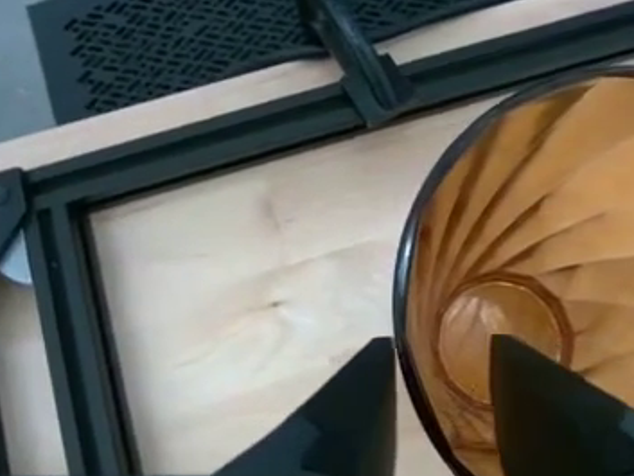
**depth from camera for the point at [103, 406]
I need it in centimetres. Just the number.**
25.7

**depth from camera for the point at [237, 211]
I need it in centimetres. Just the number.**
28.5

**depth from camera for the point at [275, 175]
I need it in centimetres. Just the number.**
28.6

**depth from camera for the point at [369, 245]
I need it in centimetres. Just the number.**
27.2

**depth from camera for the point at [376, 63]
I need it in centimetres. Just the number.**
25.2

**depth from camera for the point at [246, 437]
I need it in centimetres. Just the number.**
26.1

